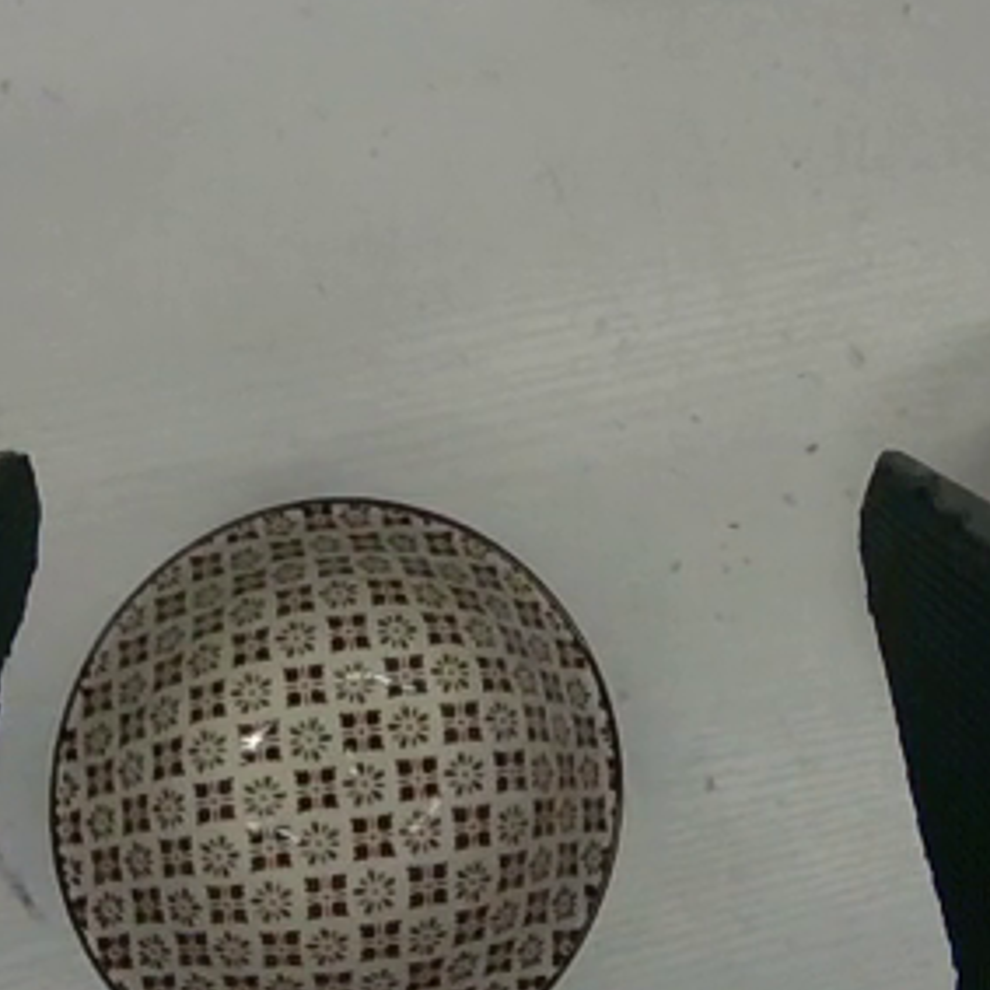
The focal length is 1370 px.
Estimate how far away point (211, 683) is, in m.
0.32
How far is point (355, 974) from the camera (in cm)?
29.5
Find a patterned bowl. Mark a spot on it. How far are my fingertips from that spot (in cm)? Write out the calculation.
Where the fingertips would meet: at (433, 552), depth: about 14.8 cm
Patterned bowl: at (337, 788), depth: about 32.4 cm
Ahead = object depth - fingertip depth = 32.4 - 14.8 = 17.6 cm
Right of the fingertips: about -3.3 cm
Down from the fingertips: about 8.6 cm
Straight-line distance = sqrt(ahead^2 + right^2 + down^2) = sqrt(17.6^2 + (-3.3)^2 + 8.6^2) = 19.9 cm
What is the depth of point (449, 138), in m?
0.38
